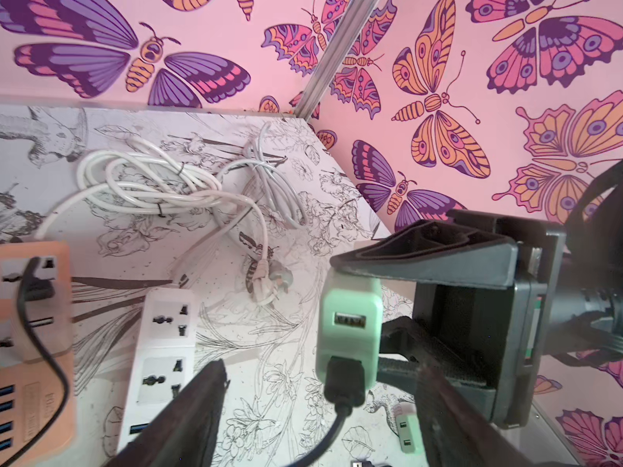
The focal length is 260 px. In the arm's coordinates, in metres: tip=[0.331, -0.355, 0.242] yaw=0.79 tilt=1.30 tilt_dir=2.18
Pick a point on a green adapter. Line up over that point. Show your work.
Green adapter: at (349, 323)
Going straight down, the gripper lands at: (186, 452)
Error right in the picture ≈ 0.008 m
Error up in the picture ≈ 0.018 m
Picture right, in the arm's axes = (cos(yaw), sin(yaw)) = (cos(0.79), sin(0.79)) = (0.704, 0.710)
Picture up, in the arm's axes = (-sin(yaw), cos(yaw)) = (-0.710, 0.704)
Move = error right × picture right + error up × picture up = 0.008 × (0.704, 0.710) + 0.018 × (-0.710, 0.704) = (-0.007, 0.018) m
New position = tip + move = (0.331, -0.355) + (-0.007, 0.018) = (0.324, -0.337) m
Length of the move = √((-0.007)² + 0.018²) = 0.019 m
Already lined up (within 0.02 m)? 0.019 < 0.02, so yes
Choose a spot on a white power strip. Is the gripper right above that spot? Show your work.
White power strip: at (163, 356)
Going straight down, the gripper lands at: (186, 452)
Error right in the picture ≈ -0.047 m
Error up in the picture ≈ 0.059 m
Picture right, in the arm's axes = (cos(yaw), sin(yaw)) = (cos(0.79), sin(0.79)) = (0.704, 0.710)
Picture up, in the arm's axes = (-sin(yaw), cos(yaw)) = (-0.710, 0.704)
Move = error right × picture right + error up × picture up = -0.047 × (0.704, 0.710) + 0.059 × (-0.710, 0.704) = (-0.075, 0.008) m
New position = tip + move = (0.331, -0.355) + (-0.075, 0.008) = (0.256, -0.347) m
Length of the move = √((-0.075)² + 0.008²) = 0.075 m
Lined up (within 0.02 m)? 0.075 ≥ 0.02, so no
